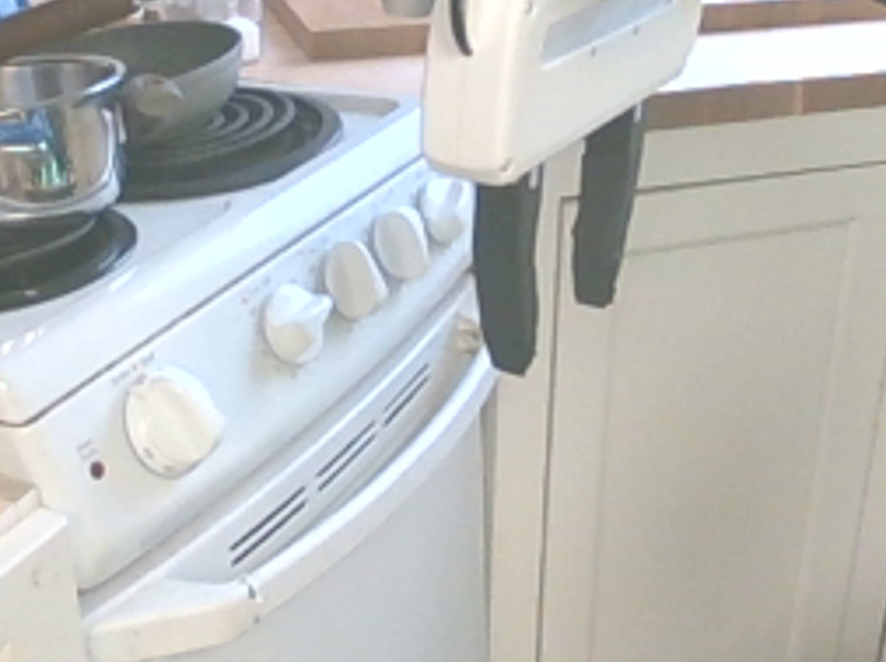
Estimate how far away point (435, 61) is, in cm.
49.3
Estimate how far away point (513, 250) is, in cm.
54.7
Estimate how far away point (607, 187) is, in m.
0.621
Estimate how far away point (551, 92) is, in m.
0.513
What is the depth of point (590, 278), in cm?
64.0
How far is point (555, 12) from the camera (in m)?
0.507
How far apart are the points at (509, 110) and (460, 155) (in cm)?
2.5
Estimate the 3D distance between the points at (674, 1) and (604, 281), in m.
0.131
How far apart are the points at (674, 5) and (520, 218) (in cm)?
14.0
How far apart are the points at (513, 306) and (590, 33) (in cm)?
11.4
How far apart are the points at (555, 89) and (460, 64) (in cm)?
4.8
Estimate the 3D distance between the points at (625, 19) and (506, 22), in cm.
10.5
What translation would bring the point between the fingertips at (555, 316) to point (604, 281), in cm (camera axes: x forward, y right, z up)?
2.5, 2.8, 1.5
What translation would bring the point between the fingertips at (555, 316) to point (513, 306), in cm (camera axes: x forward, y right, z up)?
-5.1, -2.7, 0.7
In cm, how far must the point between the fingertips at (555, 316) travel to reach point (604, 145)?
8.0
